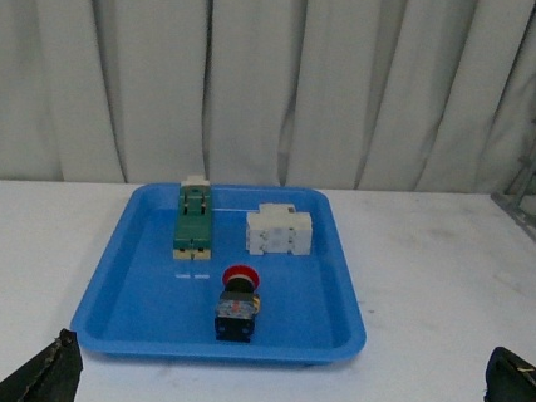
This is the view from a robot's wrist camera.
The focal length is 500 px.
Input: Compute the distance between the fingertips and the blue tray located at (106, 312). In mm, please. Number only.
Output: 419
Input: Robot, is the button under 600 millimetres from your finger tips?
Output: yes
